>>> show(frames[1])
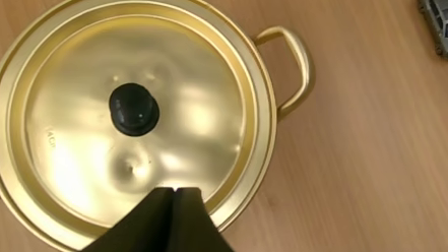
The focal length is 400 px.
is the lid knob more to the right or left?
left
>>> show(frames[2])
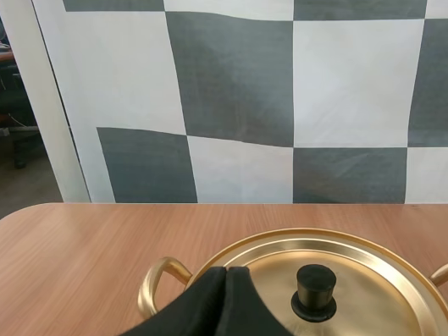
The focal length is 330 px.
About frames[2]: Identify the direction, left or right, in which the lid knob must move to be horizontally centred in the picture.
left
